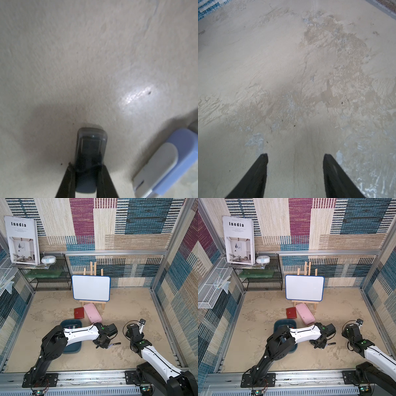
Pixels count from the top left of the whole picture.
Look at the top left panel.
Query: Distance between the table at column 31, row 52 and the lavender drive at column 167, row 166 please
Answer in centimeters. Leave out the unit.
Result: 10
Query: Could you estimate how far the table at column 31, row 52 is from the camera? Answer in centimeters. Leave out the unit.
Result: 6
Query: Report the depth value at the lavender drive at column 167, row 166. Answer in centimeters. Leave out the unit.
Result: 7
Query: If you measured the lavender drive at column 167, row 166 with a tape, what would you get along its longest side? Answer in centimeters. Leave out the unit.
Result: 6
